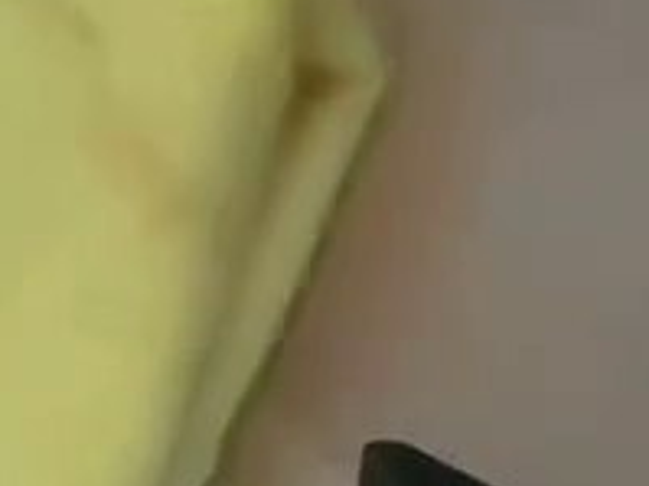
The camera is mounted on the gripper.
**Question:** What depth does the camera see the folded yellow towel near x=11, y=236 at? Use a full sentence. Don't guess: give 'absent' if it isn't shown.
**Answer:** From the look of it, the folded yellow towel near x=11, y=236 is 18.5 cm from the camera.

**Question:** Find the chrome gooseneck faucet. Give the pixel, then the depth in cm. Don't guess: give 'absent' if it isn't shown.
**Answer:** absent

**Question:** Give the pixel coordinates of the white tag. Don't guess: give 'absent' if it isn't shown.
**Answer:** absent

**Question:** Is the point at x=262, y=308 less than 10 cm from the camera?
**Answer:** Nope.

**Question:** What distance is the point at x=128, y=412 from the camera at? Use a full sentence.
**Answer:** The range from the camera to the point at x=128, y=412 is 16.9 cm.

